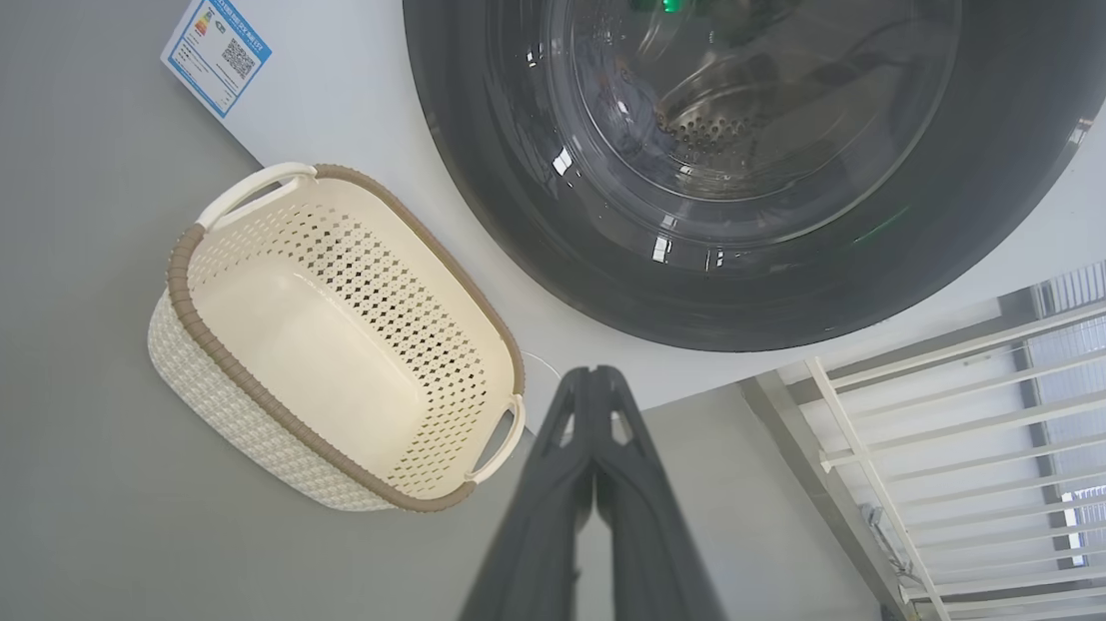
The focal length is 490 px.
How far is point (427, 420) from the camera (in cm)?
53.1
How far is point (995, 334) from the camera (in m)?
1.223
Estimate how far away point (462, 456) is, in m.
0.451
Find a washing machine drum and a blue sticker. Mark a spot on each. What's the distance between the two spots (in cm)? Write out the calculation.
Washing machine drum: at (755, 126), depth ≈ 41.7 cm
Blue sticker: at (219, 56), depth ≈ 42.6 cm
Gap across the image ≈ 48.4 cm
Depth gap = 42.6 - 41.7 = 0.9 cm
Straight-line distance = √(gap across the image² + depth gap²) = √(48.4² + 0.9²) = 48.4 cm
